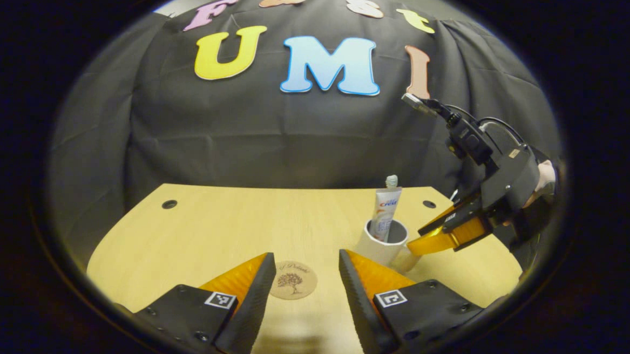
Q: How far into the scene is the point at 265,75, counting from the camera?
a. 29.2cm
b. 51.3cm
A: b. 51.3cm
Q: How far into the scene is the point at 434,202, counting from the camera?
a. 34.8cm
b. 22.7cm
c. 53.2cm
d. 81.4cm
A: c. 53.2cm
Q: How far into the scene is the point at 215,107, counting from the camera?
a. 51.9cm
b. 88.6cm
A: a. 51.9cm
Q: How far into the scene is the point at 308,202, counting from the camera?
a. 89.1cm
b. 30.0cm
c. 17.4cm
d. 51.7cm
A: d. 51.7cm
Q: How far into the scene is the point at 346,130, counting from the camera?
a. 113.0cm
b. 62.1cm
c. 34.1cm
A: b. 62.1cm
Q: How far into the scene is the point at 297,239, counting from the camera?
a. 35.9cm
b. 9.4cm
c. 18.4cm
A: a. 35.9cm
